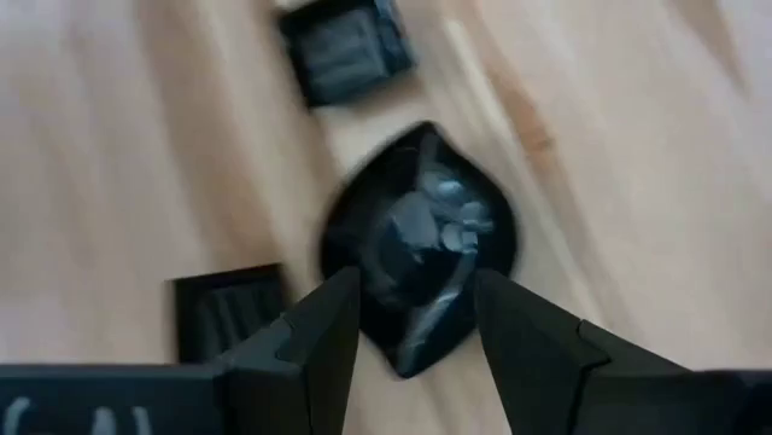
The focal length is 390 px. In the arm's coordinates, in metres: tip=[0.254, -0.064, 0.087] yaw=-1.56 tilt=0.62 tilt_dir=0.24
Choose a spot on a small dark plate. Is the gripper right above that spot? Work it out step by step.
Small dark plate: pixel (422, 227)
Spot straight below the gripper: (435, 300)
Gap right in the image ≈ -0.005 m
Gap up in the image ≈ 0.032 m
Image right, in the arm's axes = (cos(yaw), sin(yaw)) = (cos(-1.56), sin(-1.56)) = (0.011, -1.000)
Image up, in the arm's axes = (-sin(yaw), cos(yaw)) = (1.000, 0.011)
Move = gap right × image right + gap up × image up = -0.005 × (0.011, -1.000) + 0.032 × (1.000, 0.011) = (0.032, 0.005) m
Target = tip + move = (0.254, -0.064) + (0.032, 0.005) = (0.286, -0.059) m
Length of the move = √(0.032² + 0.005²) = 0.032 m
Lined up (within 0.02 m)? 0.032 ≥ 0.02, so no
